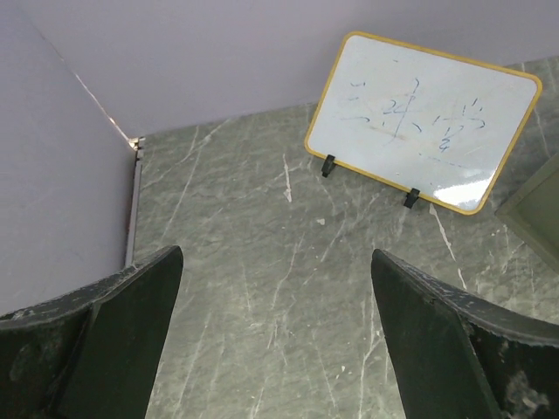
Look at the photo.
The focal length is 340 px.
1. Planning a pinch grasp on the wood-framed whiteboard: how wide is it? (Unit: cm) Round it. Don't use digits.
thirty centimetres
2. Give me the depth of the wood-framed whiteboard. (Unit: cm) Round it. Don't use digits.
fifty-two centimetres
